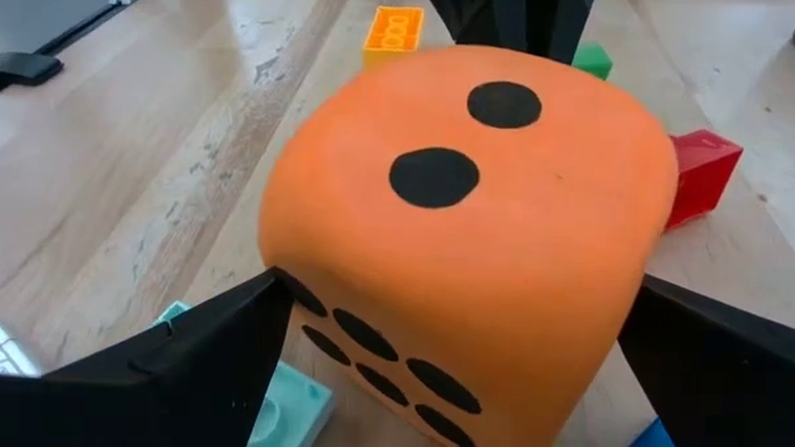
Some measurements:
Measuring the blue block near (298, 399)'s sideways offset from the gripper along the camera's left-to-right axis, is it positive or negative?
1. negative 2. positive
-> 1
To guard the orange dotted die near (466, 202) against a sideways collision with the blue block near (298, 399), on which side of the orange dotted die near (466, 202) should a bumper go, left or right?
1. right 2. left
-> 2
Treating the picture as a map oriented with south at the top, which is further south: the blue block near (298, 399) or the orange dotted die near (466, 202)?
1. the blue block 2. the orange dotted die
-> 2
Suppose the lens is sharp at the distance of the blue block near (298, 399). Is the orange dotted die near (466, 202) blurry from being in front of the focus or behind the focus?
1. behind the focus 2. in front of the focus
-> 2
